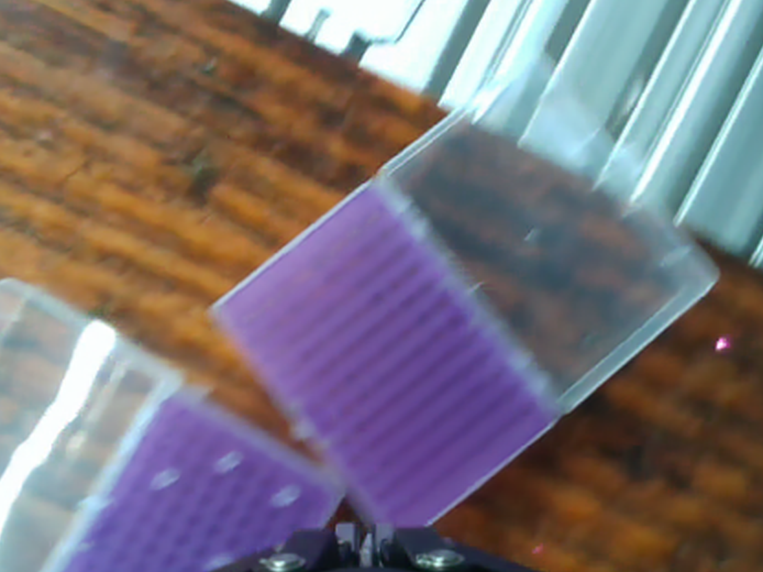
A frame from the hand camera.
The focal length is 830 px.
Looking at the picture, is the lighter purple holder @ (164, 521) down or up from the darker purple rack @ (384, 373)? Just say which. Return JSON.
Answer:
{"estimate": "down"}
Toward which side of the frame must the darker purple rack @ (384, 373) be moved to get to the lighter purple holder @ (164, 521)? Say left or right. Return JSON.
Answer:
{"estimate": "left"}
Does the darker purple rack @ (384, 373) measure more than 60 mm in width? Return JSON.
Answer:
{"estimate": true}
